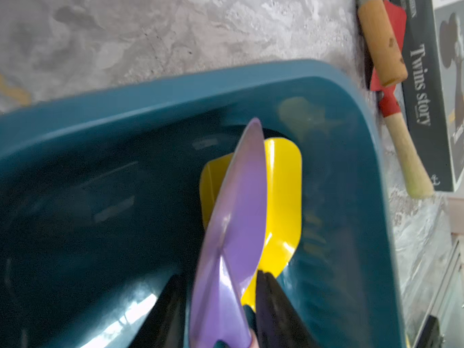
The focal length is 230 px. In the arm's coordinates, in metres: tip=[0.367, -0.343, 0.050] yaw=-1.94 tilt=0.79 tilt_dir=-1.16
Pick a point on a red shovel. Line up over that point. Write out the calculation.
Red shovel: at (390, 104)
Where the gripper would land: (186, 257)
Error right in the picture ≈ 0.249 m
Error up in the picture ≈ 0.109 m
Picture right, in the arm's axes = (cos(yaw), sin(yaw)) = (cos(-1.94), sin(-1.94)) = (-0.361, -0.933)
Picture up, in the arm's axes = (-sin(yaw), cos(yaw)) = (0.933, -0.361)
Move = error right × picture right + error up × picture up = 0.249 × (-0.361, -0.933) + 0.109 × (0.933, -0.361) = (0.012, -0.272) m
New position = tip + move = (0.367, -0.343) + (0.012, -0.272) = (0.379, -0.615) m
Length of the move = √(0.012² + (-0.272)²) = 0.272 m
Lined up already (within 0.02 m)? 0.272 ≥ 0.02, so no
